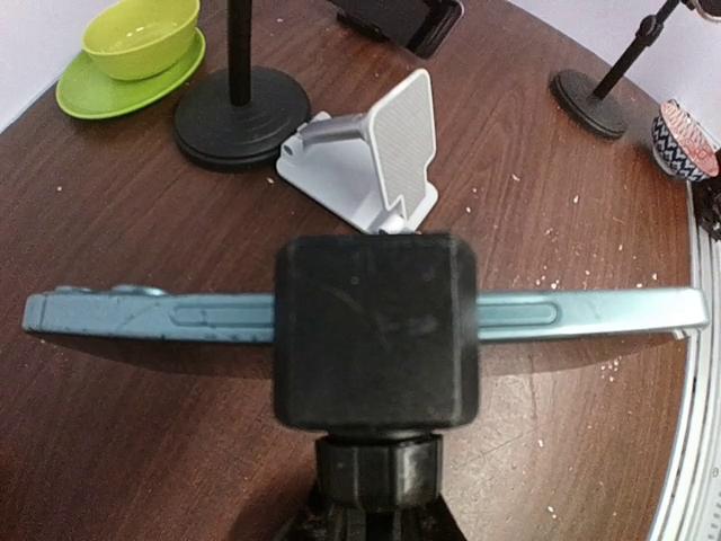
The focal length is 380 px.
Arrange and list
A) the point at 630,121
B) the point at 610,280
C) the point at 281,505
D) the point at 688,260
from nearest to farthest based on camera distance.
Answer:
the point at 281,505, the point at 610,280, the point at 688,260, the point at 630,121

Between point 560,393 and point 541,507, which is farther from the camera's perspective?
point 560,393

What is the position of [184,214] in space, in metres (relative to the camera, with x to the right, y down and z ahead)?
(-0.130, -0.047, 0.240)

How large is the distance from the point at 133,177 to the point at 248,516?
0.25 meters

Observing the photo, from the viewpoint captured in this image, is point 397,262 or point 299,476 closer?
point 397,262

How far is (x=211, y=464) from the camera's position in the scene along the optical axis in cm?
18.9

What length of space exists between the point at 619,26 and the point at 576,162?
0.36 meters

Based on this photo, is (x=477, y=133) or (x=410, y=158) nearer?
(x=410, y=158)

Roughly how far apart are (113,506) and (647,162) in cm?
62.0

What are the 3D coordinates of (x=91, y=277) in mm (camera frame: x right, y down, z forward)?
(-190, -3, 210)

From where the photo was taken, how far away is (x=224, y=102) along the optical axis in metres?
0.26

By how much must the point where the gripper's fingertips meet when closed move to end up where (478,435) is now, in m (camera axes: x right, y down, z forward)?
(0.068, 0.046, 0.131)

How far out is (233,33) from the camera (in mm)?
193

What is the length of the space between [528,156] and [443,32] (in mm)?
146

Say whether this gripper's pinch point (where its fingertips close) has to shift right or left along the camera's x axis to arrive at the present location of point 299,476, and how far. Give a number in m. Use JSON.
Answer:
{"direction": "left", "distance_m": 0.043}

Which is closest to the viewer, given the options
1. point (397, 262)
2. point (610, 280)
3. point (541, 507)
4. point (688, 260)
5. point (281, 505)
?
point (397, 262)

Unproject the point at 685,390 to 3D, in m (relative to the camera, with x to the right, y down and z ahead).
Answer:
(0.305, 0.105, 0.270)

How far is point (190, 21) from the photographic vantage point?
0.796ft

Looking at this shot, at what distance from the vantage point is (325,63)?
0.32 m

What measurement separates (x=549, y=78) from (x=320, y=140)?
1.110ft

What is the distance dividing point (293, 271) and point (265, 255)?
0.20 metres

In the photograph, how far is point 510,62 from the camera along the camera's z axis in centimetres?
38.6

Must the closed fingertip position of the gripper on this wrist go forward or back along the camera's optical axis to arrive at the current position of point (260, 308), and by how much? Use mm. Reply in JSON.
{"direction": "back", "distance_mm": 36}

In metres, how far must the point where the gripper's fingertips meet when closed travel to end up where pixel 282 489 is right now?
0.13

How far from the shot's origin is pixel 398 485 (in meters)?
0.06

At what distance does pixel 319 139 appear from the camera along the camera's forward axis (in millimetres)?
241

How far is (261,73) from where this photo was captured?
279 mm
